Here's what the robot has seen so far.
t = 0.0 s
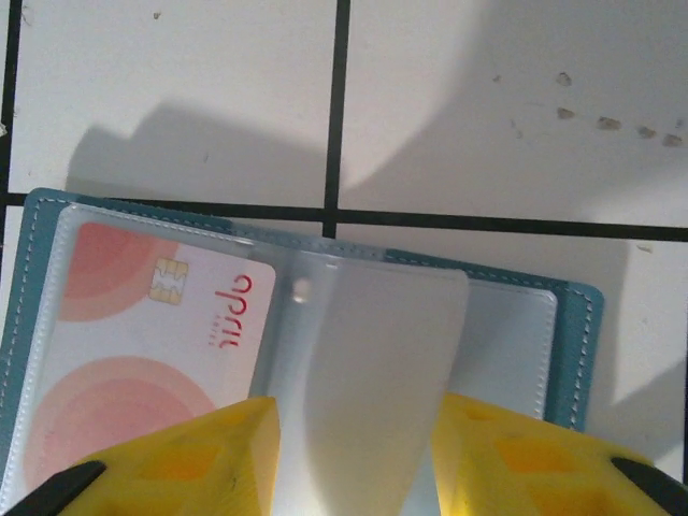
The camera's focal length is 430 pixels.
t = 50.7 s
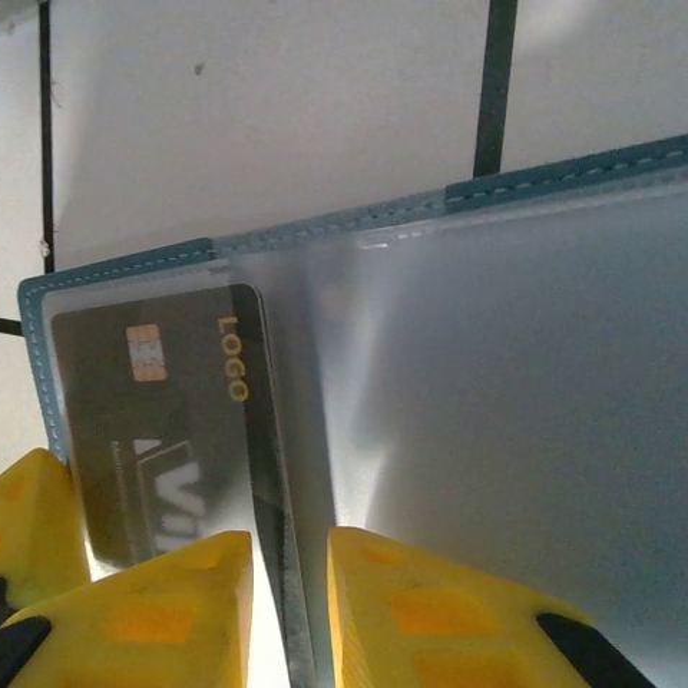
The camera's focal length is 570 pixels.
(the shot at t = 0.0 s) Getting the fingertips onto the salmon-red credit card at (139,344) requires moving 2 inches left, 0 inches up and 1 inch forward.
